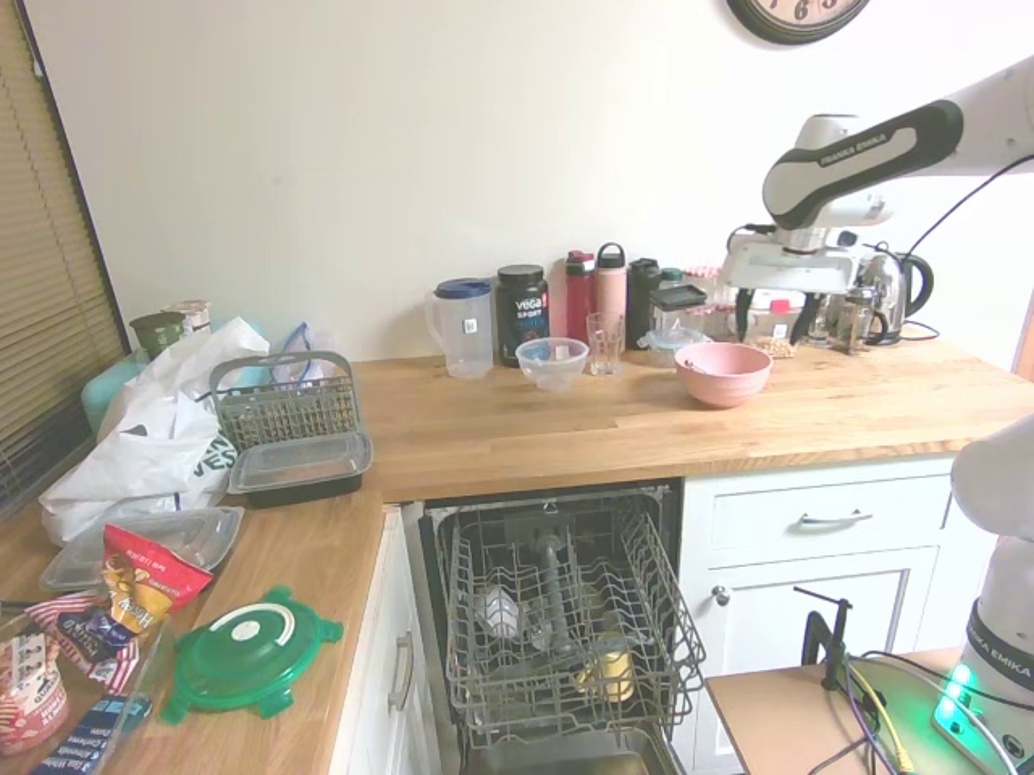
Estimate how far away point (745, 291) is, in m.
0.996
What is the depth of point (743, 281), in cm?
97.9
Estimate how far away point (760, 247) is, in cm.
95.0
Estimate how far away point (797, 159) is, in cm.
78.1
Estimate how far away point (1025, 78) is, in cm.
58.1
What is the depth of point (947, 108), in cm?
62.3
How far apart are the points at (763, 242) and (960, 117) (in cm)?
34.0
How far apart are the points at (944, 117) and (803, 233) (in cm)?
29.3
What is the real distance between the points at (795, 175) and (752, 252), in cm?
18.6
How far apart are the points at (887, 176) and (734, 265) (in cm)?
29.5
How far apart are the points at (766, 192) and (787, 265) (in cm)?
18.0
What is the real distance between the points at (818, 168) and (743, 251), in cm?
20.9
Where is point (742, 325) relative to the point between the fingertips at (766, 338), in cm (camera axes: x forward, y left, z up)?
-2.5, 4.9, 1.9
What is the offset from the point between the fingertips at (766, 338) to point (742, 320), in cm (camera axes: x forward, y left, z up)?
-2.9, 5.0, 2.6
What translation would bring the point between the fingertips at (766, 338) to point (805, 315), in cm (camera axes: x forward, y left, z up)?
-3.5, -4.8, 3.3
